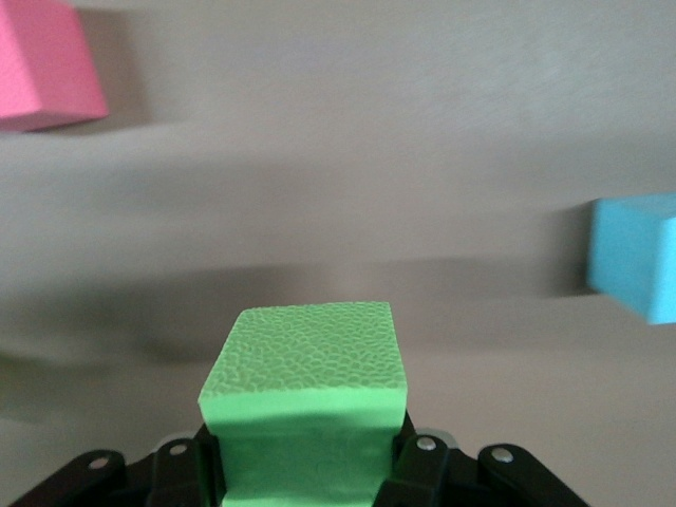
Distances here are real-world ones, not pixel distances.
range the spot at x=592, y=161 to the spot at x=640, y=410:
0.20 metres.
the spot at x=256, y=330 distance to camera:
0.15 metres.
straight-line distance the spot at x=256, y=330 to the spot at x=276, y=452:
0.05 metres.
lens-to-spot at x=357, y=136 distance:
0.25 metres.
